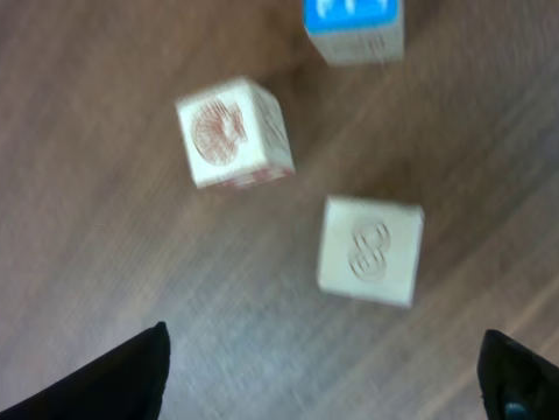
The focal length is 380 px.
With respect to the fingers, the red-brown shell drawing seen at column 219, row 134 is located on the left.
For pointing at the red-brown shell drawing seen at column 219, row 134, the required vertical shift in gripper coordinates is up.
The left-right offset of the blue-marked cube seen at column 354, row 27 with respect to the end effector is 0.9 cm to the right.
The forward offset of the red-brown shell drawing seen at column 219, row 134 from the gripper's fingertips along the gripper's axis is 5.7 cm.
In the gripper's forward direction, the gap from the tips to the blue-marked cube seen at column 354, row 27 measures 5.9 cm.
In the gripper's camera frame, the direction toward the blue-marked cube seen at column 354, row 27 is up.
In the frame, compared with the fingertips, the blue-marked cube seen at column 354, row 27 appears higher.
